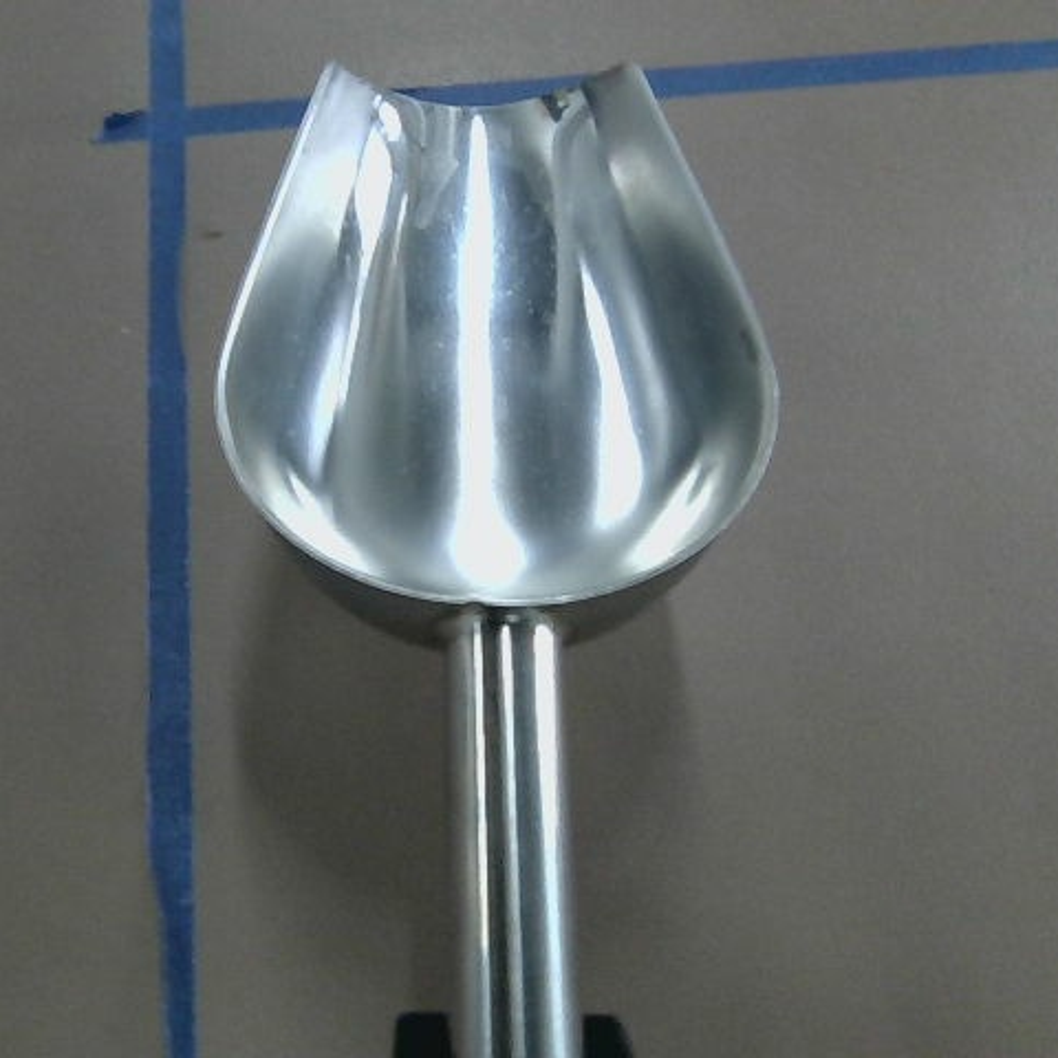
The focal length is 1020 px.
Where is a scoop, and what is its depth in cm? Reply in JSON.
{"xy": [497, 397], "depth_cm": 21.3}
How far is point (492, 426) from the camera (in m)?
0.210
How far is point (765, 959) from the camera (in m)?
0.211
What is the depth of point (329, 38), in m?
0.292
